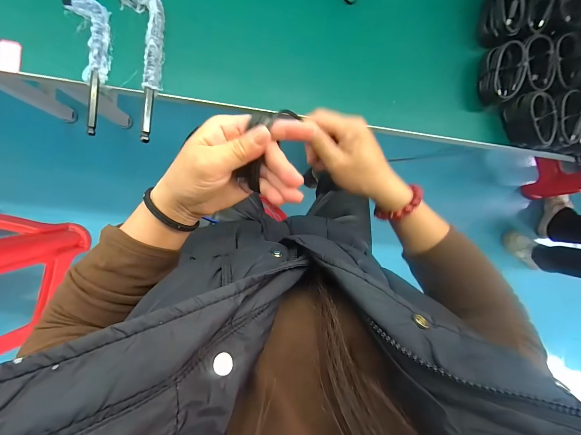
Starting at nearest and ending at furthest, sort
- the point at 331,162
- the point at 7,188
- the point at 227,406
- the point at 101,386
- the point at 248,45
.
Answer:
the point at 101,386 → the point at 227,406 → the point at 331,162 → the point at 248,45 → the point at 7,188

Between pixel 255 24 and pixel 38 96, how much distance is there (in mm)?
787

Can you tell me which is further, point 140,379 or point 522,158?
point 522,158

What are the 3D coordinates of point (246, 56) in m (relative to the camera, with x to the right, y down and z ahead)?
(-0.084, -0.304, 0.512)

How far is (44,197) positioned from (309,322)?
2.14 m

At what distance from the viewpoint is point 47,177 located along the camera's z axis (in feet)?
5.33

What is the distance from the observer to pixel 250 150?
219 mm

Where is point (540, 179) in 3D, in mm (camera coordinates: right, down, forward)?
(982, -148, 1060)

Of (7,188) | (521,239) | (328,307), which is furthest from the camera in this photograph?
(7,188)

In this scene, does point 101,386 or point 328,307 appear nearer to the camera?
point 101,386

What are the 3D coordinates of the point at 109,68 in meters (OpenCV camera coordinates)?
(-0.219, -0.181, 0.327)

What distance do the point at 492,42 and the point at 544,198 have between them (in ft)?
3.26

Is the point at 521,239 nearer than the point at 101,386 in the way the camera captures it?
No

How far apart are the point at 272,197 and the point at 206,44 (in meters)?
0.40

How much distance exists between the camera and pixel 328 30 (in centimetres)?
48.4

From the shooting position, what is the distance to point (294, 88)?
545 millimetres

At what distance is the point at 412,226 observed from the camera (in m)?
0.31

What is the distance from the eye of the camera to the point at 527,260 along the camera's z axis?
1082mm

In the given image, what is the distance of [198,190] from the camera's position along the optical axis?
0.23 m

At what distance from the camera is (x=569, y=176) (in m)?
0.93

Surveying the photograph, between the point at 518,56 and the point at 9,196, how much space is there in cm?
228.4

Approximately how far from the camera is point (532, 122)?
1.192ft

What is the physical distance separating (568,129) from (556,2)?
0.534 feet
